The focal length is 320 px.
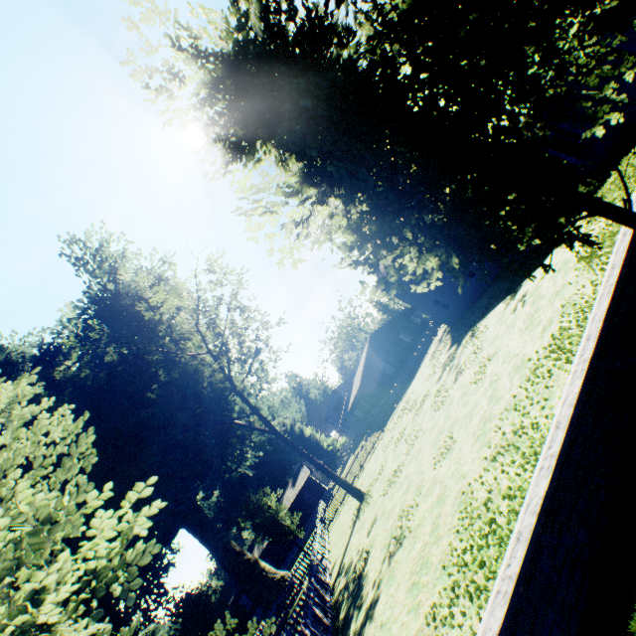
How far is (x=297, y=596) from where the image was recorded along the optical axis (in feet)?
76.7

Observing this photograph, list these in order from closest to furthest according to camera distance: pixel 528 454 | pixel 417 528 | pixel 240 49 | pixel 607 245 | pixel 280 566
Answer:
pixel 240 49 → pixel 528 454 → pixel 607 245 → pixel 417 528 → pixel 280 566

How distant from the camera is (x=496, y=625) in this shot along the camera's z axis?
3428 mm

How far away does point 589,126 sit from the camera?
12.4 metres

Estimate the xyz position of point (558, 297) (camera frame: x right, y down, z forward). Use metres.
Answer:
(6.93, -0.59, 9.14)

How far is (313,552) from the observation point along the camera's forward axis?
60.5 ft

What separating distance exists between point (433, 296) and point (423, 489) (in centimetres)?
1861

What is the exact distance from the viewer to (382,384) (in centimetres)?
3862

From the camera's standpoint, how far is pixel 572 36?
6.64 metres

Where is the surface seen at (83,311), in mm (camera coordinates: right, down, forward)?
(-20330, -561, 27625)

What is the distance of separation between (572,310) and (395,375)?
32265mm

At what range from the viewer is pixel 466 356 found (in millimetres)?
15961

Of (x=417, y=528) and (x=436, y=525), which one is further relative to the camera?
(x=417, y=528)

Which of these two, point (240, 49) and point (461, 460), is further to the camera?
point (461, 460)

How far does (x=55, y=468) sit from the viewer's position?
50.9 ft

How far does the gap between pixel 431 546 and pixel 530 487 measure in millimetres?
5087

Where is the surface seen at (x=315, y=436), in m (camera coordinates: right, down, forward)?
(-0.48, 22.74, 60.91)

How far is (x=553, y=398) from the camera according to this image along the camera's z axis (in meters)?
6.48

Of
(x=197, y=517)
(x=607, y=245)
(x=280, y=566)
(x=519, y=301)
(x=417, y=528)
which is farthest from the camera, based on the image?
(x=280, y=566)

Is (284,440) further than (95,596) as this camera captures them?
Yes

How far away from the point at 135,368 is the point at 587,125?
25668 millimetres

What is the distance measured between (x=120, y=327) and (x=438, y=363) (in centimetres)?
2406

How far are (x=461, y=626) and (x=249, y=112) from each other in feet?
27.8
